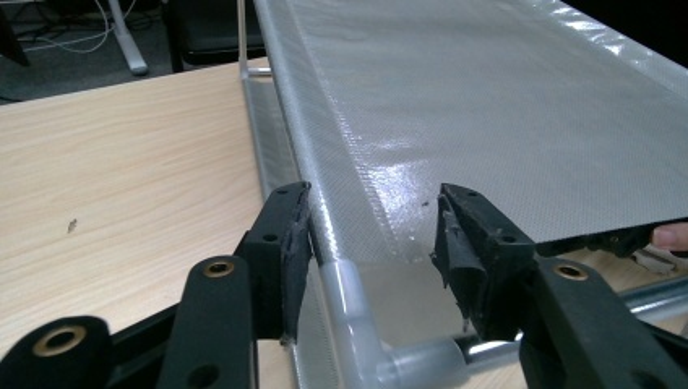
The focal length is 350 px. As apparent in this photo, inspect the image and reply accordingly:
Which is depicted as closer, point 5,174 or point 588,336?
point 588,336

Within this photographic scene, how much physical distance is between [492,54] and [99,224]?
37.3cm

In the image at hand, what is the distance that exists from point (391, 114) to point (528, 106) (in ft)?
0.34

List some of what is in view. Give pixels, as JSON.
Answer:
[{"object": "corner tube", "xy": [344, 300]}]

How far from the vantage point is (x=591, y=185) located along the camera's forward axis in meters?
0.20

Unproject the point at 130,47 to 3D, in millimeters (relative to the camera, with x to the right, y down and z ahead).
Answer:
(-979, -675, 1601)

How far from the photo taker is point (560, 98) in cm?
26.3

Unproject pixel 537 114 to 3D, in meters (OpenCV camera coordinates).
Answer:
(0.135, -0.056, 0.244)

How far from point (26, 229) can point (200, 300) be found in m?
0.34

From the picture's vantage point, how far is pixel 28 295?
0.26m

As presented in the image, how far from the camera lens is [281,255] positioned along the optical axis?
3.00 inches

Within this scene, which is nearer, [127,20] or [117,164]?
[117,164]

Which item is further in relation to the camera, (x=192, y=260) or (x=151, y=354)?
(x=192, y=260)

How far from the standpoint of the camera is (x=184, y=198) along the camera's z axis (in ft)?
1.12

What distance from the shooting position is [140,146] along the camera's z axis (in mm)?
382

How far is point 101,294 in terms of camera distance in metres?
0.27

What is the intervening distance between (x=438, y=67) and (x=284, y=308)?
9.94 inches

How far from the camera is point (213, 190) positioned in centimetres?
35.4
